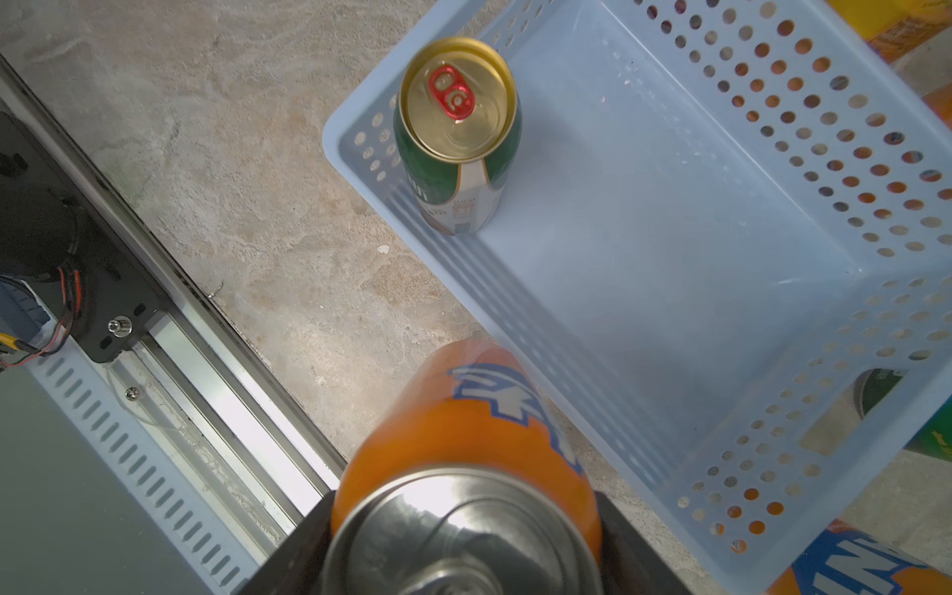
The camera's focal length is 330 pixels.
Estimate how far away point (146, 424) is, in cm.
27.0
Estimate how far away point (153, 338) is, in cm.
27.6
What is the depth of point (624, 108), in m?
0.269
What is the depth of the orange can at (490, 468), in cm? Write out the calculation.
Physical size ≈ 5.4 cm
Edge pixels: (347, 468), (580, 468)
Apparent size = 580 − 347 = 233 px
Depth = focal length × physical size ÷ apparent size = 330 × 5.4 ÷ 233 = 7.6 cm
